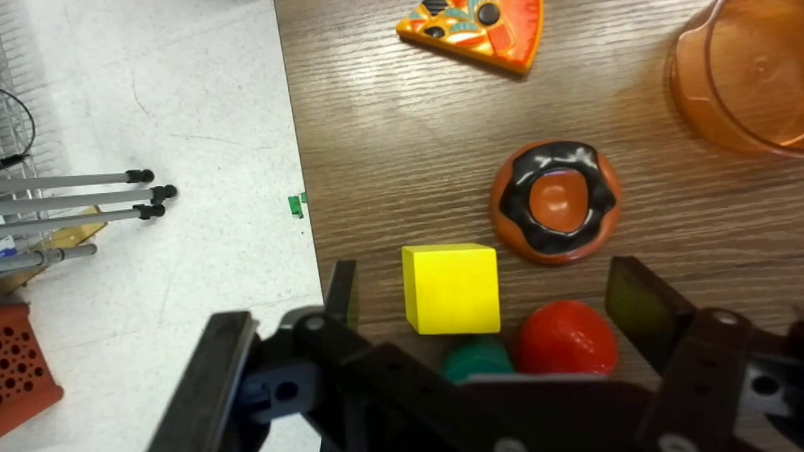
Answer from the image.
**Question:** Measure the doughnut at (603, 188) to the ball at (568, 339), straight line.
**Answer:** 7.0 centimeters

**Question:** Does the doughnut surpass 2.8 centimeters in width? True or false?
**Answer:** True

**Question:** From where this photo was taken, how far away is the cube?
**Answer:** 21.8 centimeters

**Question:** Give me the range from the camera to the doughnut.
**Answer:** 20.8 centimeters

